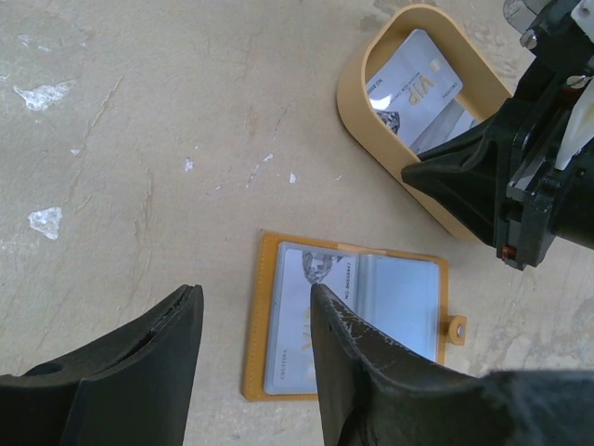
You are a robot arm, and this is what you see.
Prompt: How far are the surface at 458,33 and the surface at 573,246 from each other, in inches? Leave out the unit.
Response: 9.8

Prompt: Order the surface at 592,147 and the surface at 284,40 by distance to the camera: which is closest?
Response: surface at 592,147

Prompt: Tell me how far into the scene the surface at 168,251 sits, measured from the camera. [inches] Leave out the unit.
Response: 9.2

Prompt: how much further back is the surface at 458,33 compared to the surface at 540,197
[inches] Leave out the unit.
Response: 4.8

